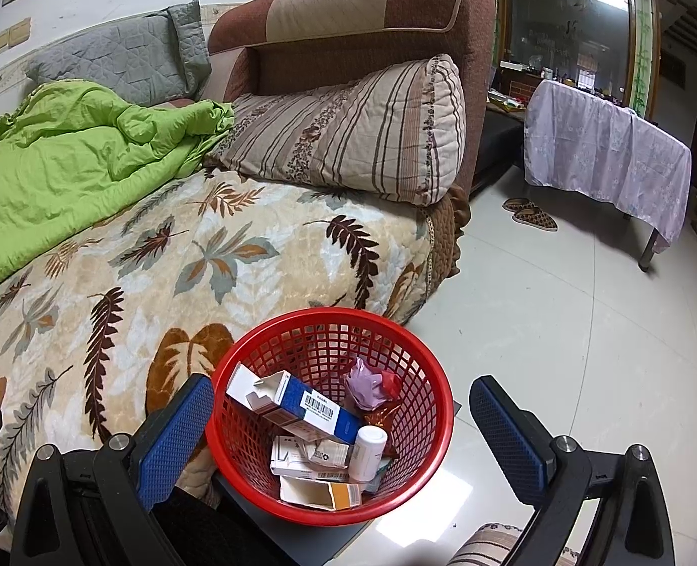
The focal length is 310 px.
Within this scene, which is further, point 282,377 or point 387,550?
point 387,550

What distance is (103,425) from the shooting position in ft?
0.664

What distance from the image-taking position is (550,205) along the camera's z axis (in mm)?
1548

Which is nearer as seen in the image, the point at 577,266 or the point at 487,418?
the point at 487,418

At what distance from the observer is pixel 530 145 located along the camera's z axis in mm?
1284

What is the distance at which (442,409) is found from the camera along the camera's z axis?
0.752ft

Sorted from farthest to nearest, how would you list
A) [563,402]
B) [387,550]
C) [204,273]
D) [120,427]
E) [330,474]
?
[563,402], [387,550], [204,273], [330,474], [120,427]

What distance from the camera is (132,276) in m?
0.364

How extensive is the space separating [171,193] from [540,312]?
114.0cm

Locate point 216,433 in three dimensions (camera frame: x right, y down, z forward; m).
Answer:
(-0.103, 0.118, 0.205)

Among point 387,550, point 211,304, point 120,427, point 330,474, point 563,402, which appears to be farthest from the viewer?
point 563,402

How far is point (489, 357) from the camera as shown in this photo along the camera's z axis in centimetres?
78.7

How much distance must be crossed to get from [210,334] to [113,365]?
120 millimetres

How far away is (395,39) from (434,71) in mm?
150

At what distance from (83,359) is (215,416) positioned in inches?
7.72

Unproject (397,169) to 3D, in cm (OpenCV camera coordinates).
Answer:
(7.6, -17.5, 45.2)

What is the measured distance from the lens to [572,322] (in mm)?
865

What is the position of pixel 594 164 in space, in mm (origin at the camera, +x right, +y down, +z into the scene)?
(1271, -616, 1123)

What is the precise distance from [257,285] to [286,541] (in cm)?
31.7

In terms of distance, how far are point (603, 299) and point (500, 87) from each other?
7.301ft

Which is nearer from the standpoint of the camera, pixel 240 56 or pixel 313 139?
pixel 313 139

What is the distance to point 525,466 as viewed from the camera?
0.062m

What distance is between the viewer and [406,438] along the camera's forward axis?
0.296 metres
